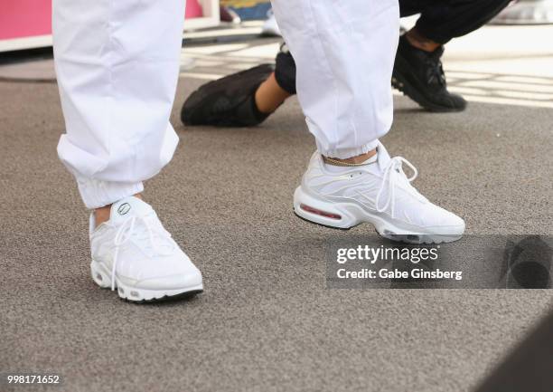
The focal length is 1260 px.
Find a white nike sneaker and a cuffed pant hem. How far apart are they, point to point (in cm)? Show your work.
White nike sneaker: pixel (373, 200), depth ≈ 197.3 cm
Cuffed pant hem: pixel (106, 191), depth ≈ 178.6 cm
Offset across the image ≈ 39.4 cm
Depth offset = 197.3 - 178.6 = 18.7 cm
Distance = √(offset across the image² + depth offset²) = √(39.4² + 18.7²) = 43.6 cm
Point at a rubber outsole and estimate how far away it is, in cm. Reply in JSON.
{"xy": [360, 217], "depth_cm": 199.9}
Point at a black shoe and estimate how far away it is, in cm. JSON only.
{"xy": [228, 100], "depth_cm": 290.0}
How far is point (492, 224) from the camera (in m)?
2.058
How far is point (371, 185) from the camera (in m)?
1.975
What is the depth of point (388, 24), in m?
1.887
